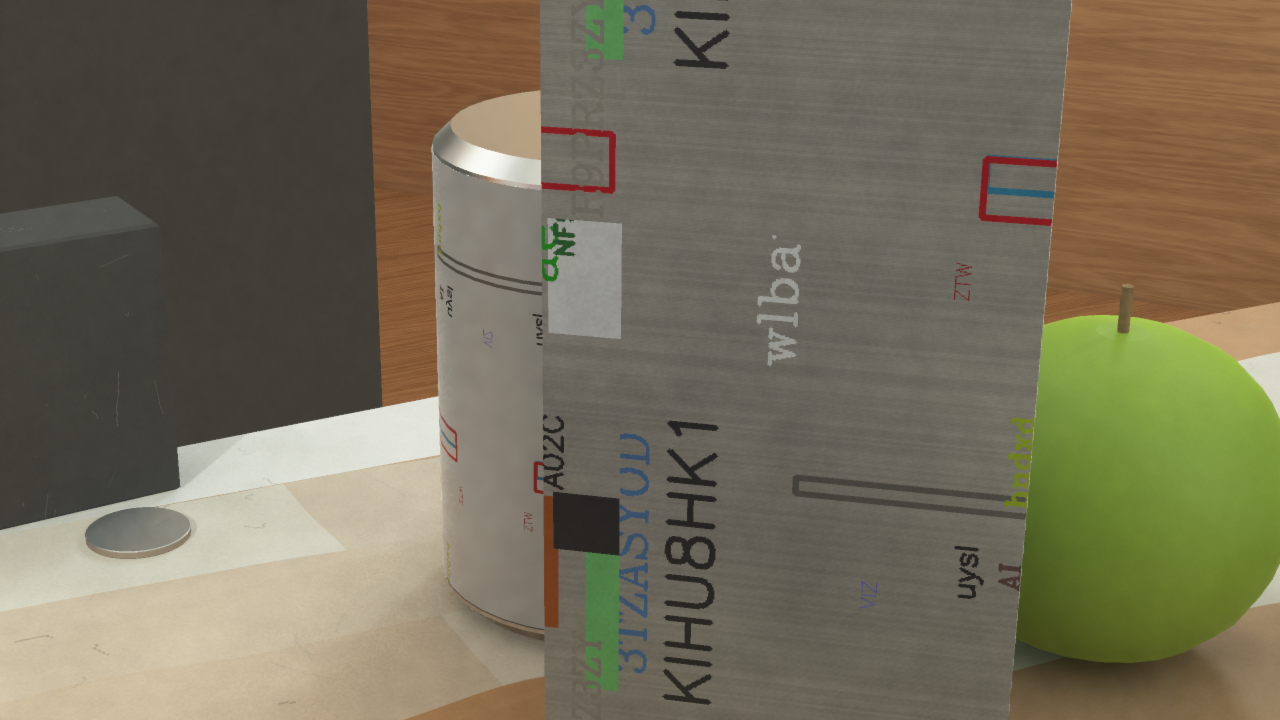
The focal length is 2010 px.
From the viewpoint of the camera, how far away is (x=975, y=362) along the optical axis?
0.35 m

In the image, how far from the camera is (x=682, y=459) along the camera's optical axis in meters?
0.37

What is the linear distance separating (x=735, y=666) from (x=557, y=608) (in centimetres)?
3.6

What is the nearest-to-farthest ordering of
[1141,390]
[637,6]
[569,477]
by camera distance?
[637,6] → [569,477] → [1141,390]

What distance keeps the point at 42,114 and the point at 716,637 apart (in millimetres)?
535

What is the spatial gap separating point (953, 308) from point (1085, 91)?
2.74 m

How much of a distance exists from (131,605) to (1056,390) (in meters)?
0.21

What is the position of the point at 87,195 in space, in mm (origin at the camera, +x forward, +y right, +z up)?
(842, -232, 69)

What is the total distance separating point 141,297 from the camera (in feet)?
1.63

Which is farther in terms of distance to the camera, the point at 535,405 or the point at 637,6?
the point at 535,405

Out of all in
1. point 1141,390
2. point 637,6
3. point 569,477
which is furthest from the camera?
point 1141,390

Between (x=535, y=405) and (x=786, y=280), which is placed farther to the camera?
(x=535, y=405)

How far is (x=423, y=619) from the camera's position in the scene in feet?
1.49

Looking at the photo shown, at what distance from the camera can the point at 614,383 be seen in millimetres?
365

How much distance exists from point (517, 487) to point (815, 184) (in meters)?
0.12

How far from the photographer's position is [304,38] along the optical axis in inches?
34.18

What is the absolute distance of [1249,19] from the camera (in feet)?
9.36

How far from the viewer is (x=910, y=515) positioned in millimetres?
361

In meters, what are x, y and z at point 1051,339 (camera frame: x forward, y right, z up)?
(0.426, 0.087, 0.004)

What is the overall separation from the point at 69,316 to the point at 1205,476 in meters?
0.27

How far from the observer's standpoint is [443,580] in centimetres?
47.2

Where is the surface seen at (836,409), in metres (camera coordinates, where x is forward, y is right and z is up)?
(0.357, 0.035, -0.009)

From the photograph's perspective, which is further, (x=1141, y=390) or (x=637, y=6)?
(x=1141, y=390)
